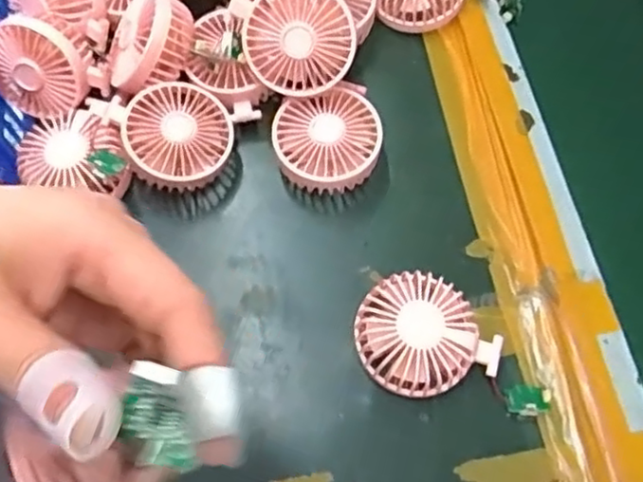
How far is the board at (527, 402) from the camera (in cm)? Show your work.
Edge pixels: (505, 399), (550, 399)
Real size ≈ 3.3 cm
Apparent size = 550 − 505 = 45 px
Focal length ≈ 650 px
Distance = focal length × real size ÷ apparent size = 650 × 3.3 ÷ 45 = 47.7 cm
